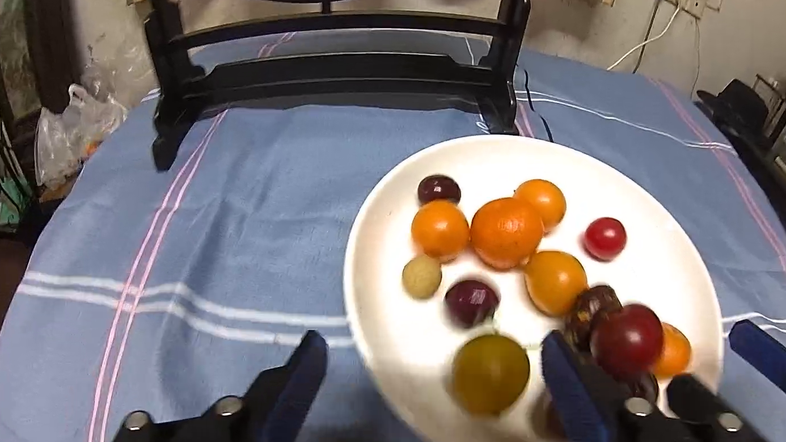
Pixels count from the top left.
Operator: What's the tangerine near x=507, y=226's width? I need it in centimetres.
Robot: Probably around 4.4 cm.
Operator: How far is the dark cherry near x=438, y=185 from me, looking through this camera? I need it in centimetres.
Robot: Its depth is about 22.3 cm.
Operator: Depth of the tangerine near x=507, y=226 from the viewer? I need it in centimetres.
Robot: Close to 19.5 cm.
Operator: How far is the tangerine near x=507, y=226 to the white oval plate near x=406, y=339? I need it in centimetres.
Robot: Best guess: 8.4 cm.
